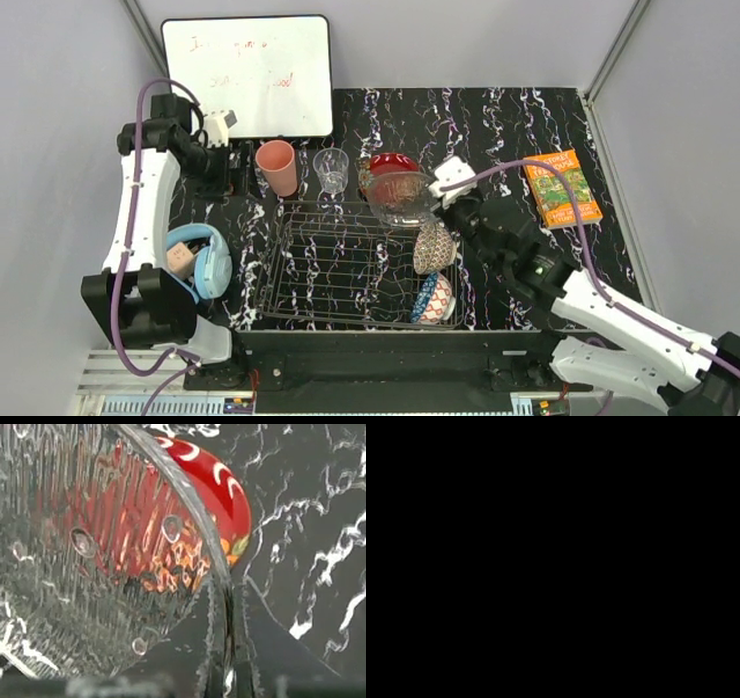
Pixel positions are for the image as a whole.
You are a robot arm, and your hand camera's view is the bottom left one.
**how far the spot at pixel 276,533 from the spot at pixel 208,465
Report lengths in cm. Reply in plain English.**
From the spot at pixel 276,533 to the spot at pixel 208,465 it is 9.5 cm.

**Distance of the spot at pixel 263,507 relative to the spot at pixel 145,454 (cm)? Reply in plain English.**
The estimated distance from the spot at pixel 263,507 to the spot at pixel 145,454 is 37.7 cm.

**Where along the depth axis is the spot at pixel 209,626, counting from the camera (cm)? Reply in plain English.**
The spot at pixel 209,626 is at a depth of 10.3 cm.

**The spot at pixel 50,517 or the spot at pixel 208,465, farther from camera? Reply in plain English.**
Of the spot at pixel 50,517 and the spot at pixel 208,465, the one with the larger depth is the spot at pixel 208,465.

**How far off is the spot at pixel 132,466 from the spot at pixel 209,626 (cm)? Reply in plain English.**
Going straight from the spot at pixel 209,626 to the spot at pixel 132,466 covers 6.8 cm.

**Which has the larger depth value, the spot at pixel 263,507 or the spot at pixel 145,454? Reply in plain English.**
For the spot at pixel 263,507 versus the spot at pixel 145,454, the deeper object is the spot at pixel 263,507.

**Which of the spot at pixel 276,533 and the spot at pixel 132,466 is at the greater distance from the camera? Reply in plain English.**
Between the spot at pixel 276,533 and the spot at pixel 132,466, the more distant from the lens is the spot at pixel 276,533.

